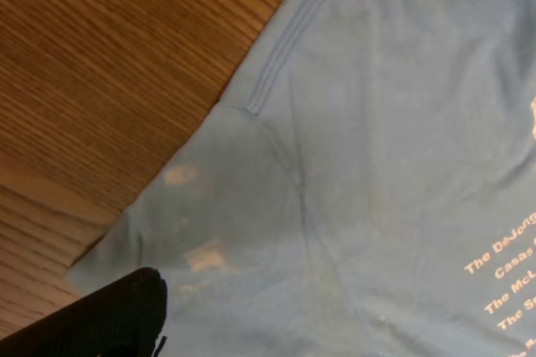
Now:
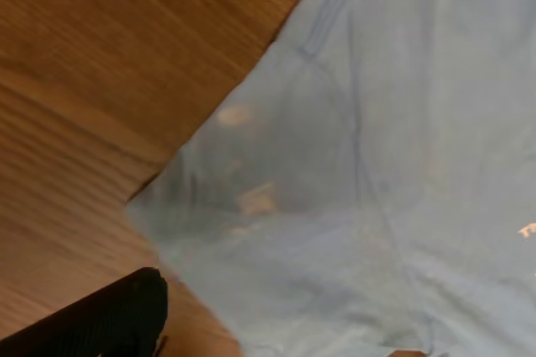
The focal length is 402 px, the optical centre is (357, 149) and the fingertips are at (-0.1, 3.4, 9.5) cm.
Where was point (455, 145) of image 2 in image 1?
[397, 191]
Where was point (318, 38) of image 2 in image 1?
[260, 98]
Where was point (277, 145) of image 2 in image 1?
[224, 201]
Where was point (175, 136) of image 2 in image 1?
[121, 197]
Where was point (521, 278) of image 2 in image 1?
[471, 314]
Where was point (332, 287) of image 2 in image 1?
[285, 337]
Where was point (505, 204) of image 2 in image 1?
[449, 244]
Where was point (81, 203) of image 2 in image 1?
[21, 272]
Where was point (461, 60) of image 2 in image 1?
[397, 112]
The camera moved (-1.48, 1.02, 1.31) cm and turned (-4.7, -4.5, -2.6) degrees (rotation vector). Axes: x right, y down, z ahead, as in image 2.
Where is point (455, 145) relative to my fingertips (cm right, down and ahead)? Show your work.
Same point in image 1: (397, 191)
Lens distortion: small
Without the rotation = (397, 191) rotated by (4.7, 4.5, 2.6) degrees = (428, 161)
Parallax in x = 428 - 455 = -27 px
Pixels from centre = 428 - 357 = 71 px
Depth = (focal length * move right - pixels from centre * move ahead) / parallax = (402 * (-1.48) - 71 * 1.31) / (-27) = (-594.96 - 93.01) / (-27) = -687.97 / (-27) = 25.5 cm
Right of the camera = (x - centre x) * depth / focal length = (455 - 357) * 25.5 / 402 = 6.2 cm
Down from the camera = (y - centre y) * depth / focal length = (145 - 149) * 25.5 / 402 = -0.3 cm
From the fingertips = (right, down, depth) - fingertips = (6.2, -0.3, 25.5) - (-0.1, 3.4, 9.5) = (6.3, -3.7, 16.0) cm
Between the fingers? no
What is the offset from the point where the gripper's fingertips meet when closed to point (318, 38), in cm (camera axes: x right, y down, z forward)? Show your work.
Same point in image 1: (260, 98)
Lens distortion: small
Without the rotation = (260, 98) rotated by (4.7, 4.5, 2.6) degrees = (295, 61)
Parallax in x = 295 - 318 = -23 px
Pixels from centre = 295 - 357 = -62 px
Depth = (focal length * move right - pixels from centre * move ahead) / parallax = (402 * (-1.48) - (-62) * 1.31) / (-23) = (-594.96 - (-81.22)) / (-23) = -513.74 / (-23) = 22.3 cm
Right of the camera = (x - centre x) * depth / focal length = (318 - 357) * 22.3 / 402 = -2.2 cm
Down from the camera = (y - centre y) * depth / focal length = (38 - 149) * 22.3 / 402 = -6.2 cm
From the fingertips = (right, down, depth) - fingertips = (-2.2, -6.2, 22.3) - (-0.1, 3.4, 9.5) = (-2.1, -9.6, 12.8) cm
Between the fingers? no
